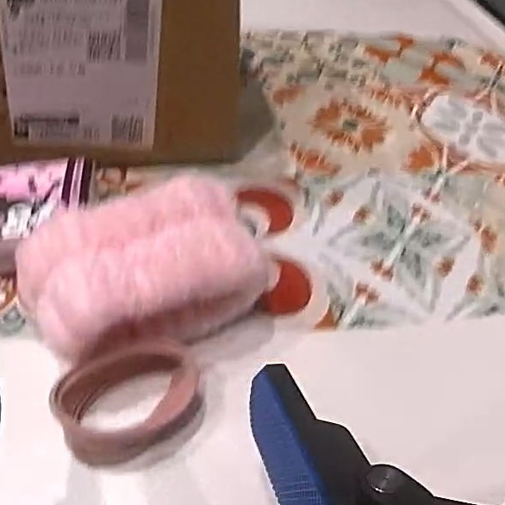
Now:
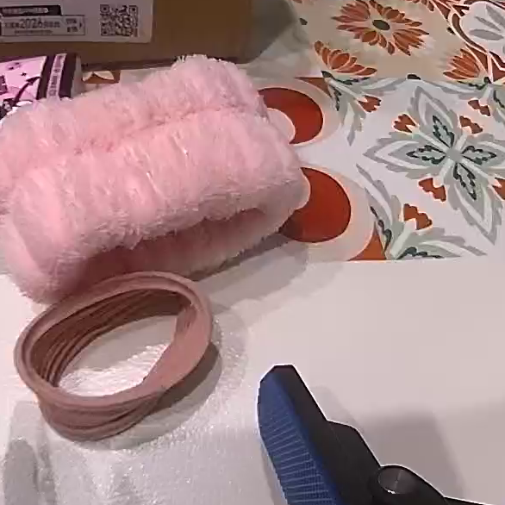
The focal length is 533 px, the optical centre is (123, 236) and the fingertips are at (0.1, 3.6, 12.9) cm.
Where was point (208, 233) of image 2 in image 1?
[196, 311]
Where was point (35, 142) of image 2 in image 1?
[66, 242]
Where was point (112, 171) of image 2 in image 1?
[124, 265]
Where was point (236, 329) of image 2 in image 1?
[217, 383]
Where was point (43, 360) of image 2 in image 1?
[70, 404]
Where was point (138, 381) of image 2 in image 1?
[142, 419]
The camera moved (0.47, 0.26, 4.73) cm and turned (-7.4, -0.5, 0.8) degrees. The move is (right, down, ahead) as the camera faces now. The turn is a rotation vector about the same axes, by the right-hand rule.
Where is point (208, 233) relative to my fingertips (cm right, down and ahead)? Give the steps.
In image 1: (196, 311)
Lens distortion: small
Without the rotation = (196, 311) rotated by (7.4, 0.5, -0.8) degrees = (201, 241)
Parallax in y = 241 − 233 = 8 px, too small to triangulate
Depth by eye ≈ 14.0 cm
Right of the camera = (x − centre x) × depth ÷ focal length = (208 − 123) × 14.0 ÷ 533 = 2.2 cm
Down from the camera = (y − centre y) × depth ÷ focal length = (233 − 236) × 14.0 ÷ 533 = -0.1 cm
From the fingertips = (right, down, depth) − fingertips = (2.2, -0.1, 14.0) − (0.1, 3.6, 12.9) = (2.1, -3.7, 1.1) cm
Between the fingers? no
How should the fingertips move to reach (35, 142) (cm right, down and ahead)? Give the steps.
In image 1: (66, 242)
Lens distortion: small
Without the rotation = (66, 242) rotated by (7.4, 0.5, -0.8) degrees = (70, 174)
Parallax in x = 70 − 35 = 35 px
Pixels from centre = 70 − 123 = -53 px
Depth = (focal length × move right − pixels from centre × move ahead) ÷ parallax = (533 × 0.47 − (-53) × 4.73) ÷ 35 = (250.51 − (-250.69)) ÷ 35 = 501.2 ÷ 35 = 14.3 cm
Right of the camera = (x − centre x) × depth ÷ focal length = (35 − 123) × 14.3 ÷ 533 = -2.4 cm
Down from the camera = (y − centre y) × depth ÷ focal length = (142 − 236) × 14.3 ÷ 533 = -2.5 cm
From the fingertips = (right, down, depth) − fingertips = (-2.4, -2.5, 14.3) − (0.1, 3.6, 12.9) = (-2.5, -6.1, 1.4) cm
Between the fingers? no
